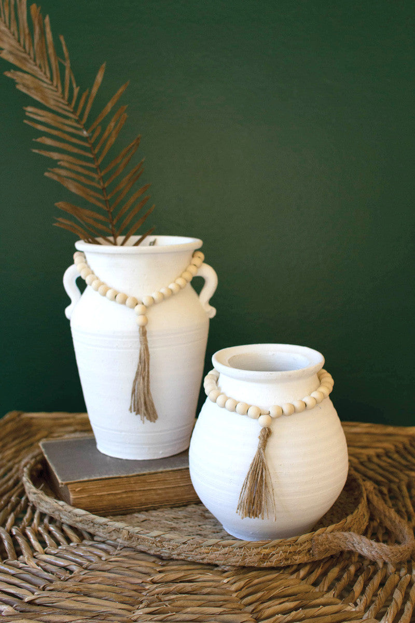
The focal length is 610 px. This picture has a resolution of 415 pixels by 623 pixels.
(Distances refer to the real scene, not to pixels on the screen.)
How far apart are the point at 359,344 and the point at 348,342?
0.03m

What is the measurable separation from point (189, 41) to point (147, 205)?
365 mm

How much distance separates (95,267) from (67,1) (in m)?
0.69

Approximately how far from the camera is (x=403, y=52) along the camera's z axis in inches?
51.3

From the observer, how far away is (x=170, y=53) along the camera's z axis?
1331 millimetres

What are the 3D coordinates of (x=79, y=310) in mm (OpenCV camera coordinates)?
(-210, -1, 1002)

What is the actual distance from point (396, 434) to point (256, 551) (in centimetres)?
55

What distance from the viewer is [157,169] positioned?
1.38 meters

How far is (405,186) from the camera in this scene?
4.47ft

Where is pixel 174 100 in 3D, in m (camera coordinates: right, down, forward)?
(-0.07, -0.47, 1.35)

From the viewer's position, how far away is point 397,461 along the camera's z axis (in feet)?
3.71

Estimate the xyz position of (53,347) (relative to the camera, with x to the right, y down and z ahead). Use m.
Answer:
(-0.37, 0.09, 1.46)

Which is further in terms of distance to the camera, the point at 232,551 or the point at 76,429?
the point at 76,429

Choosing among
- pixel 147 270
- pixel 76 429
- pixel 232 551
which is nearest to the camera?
pixel 232 551

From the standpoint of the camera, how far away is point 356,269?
4.64 ft

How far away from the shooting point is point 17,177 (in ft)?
4.50

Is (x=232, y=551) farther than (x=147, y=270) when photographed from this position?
No

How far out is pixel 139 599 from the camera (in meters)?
0.71

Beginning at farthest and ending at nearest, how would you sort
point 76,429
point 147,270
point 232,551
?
point 76,429
point 147,270
point 232,551

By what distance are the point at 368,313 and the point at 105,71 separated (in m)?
0.81

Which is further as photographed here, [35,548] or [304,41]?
[304,41]

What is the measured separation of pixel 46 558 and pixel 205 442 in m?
0.27

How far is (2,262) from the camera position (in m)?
1.41
